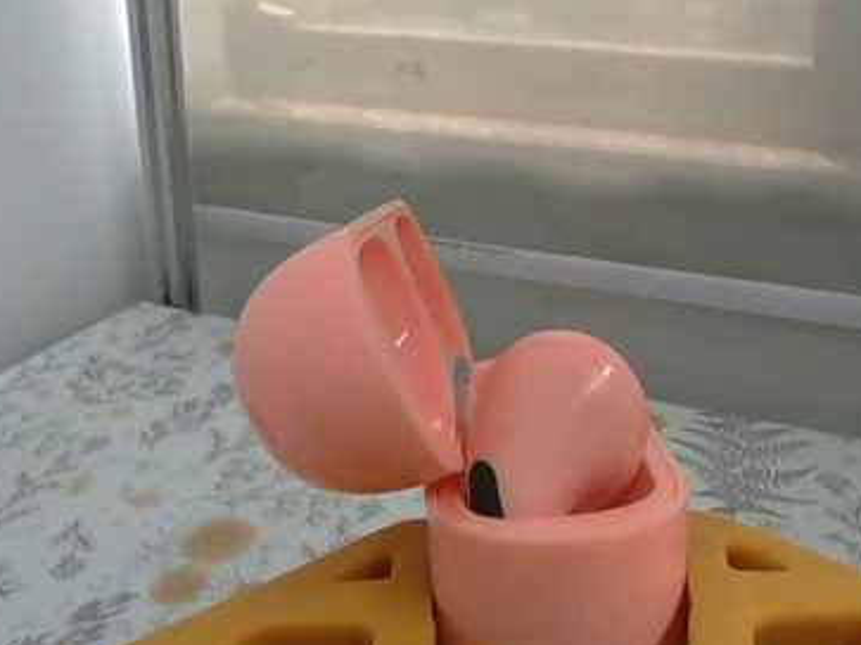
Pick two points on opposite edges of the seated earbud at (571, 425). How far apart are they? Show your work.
True size ~ 1.6 cm
Edges: (468, 425), (651, 425)
Size in pixels = 651 - 468 = 183 px
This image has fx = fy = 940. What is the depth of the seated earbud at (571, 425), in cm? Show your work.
Distance = focal length * true size / size in pixels = 940 * 1.6 / 183 = 8.2 cm
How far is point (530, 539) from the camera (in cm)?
6.6
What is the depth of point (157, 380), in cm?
70.6
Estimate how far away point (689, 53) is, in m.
0.742
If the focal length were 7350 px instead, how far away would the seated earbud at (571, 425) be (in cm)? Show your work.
Distance = focal length * true size / size in pixels = 7350 * 1.6 / 183 = 64.3 cm
